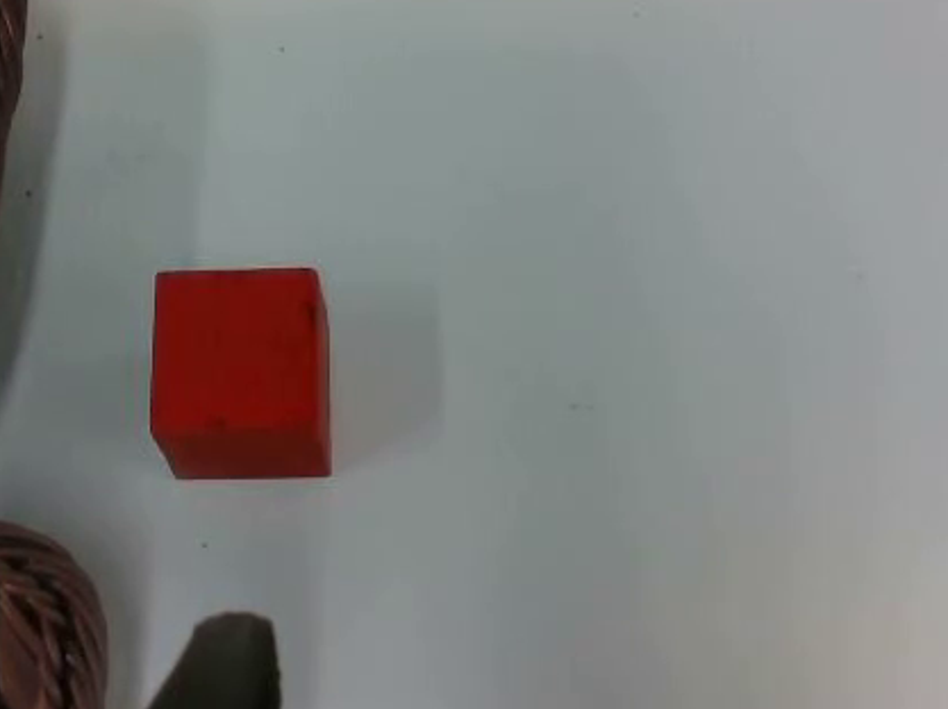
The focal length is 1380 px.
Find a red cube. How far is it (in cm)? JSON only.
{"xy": [242, 373], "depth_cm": 39.0}
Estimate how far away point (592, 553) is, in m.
0.414
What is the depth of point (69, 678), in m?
0.341
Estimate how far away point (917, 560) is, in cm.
40.7
